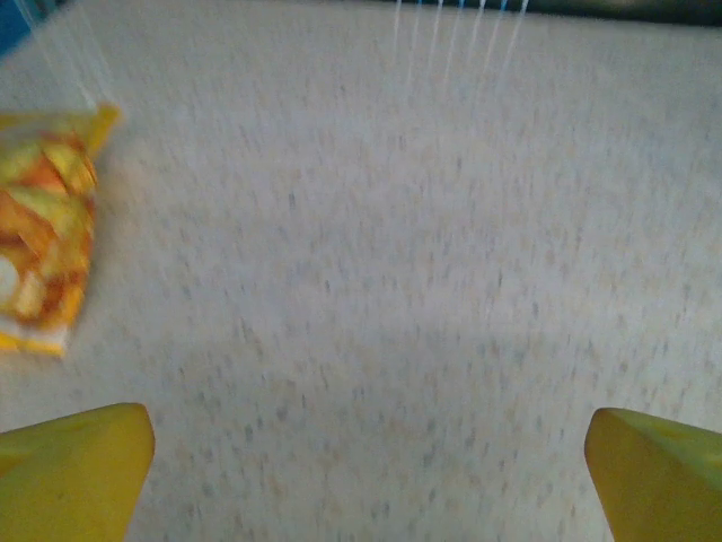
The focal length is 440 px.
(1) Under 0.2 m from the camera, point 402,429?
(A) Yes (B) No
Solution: A
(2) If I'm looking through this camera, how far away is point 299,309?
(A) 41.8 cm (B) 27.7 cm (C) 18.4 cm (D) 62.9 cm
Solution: C
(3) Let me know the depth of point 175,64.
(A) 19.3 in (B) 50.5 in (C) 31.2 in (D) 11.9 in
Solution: D
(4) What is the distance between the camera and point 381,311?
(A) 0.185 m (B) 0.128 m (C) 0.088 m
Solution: A
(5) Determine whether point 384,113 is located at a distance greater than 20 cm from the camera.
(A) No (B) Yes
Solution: B
